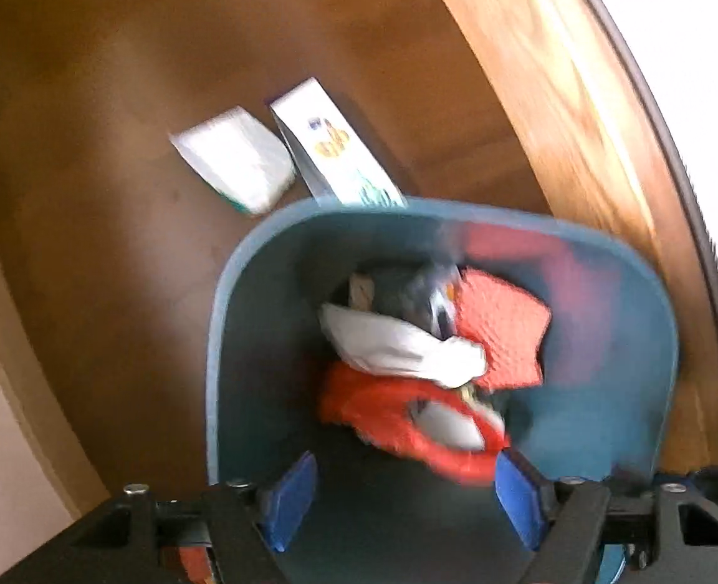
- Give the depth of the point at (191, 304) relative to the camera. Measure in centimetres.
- 44.5 centimeters
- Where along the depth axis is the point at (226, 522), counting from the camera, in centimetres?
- 7.8 centimeters
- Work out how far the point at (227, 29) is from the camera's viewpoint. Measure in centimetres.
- 42.4 centimeters
